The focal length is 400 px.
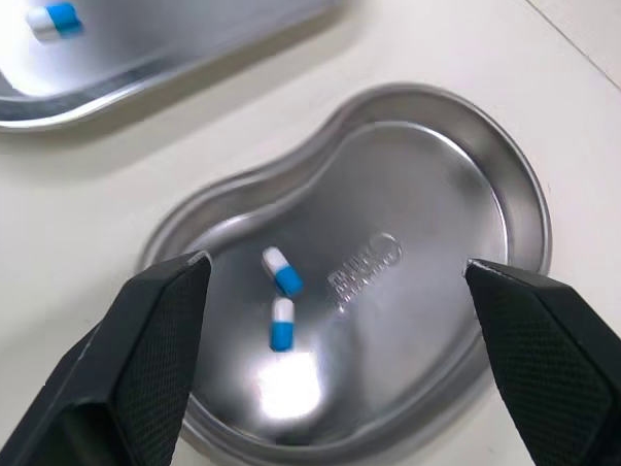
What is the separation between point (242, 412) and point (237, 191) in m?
0.082

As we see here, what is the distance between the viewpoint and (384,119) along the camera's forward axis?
188 millimetres

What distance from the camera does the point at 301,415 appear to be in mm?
143

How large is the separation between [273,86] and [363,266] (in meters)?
0.094

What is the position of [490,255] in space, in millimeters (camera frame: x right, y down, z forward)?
(81, 10, 180)

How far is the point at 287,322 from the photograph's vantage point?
0.152 m

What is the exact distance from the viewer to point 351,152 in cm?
18.4

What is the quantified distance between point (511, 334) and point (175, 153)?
0.461 ft

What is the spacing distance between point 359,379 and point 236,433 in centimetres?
4.9

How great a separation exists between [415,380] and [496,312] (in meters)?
0.076

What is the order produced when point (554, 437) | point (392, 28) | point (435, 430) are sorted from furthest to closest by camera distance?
point (392, 28) → point (435, 430) → point (554, 437)

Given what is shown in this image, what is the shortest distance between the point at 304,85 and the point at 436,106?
6.3 cm

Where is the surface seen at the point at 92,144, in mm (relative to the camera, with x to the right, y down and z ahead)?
(-88, -36, 161)

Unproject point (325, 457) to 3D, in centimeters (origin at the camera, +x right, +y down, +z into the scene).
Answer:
(0.5, 7.3, 12.9)

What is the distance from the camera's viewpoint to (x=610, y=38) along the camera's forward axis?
0.258 metres

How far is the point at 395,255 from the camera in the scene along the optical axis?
174 mm

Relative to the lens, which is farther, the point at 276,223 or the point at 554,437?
the point at 276,223

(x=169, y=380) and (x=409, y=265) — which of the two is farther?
(x=409, y=265)

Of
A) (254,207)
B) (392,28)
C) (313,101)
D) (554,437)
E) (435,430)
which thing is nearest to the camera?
(554,437)

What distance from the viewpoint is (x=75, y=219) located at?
5.91 inches

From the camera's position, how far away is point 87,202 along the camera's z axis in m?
0.153

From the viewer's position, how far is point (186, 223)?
145mm
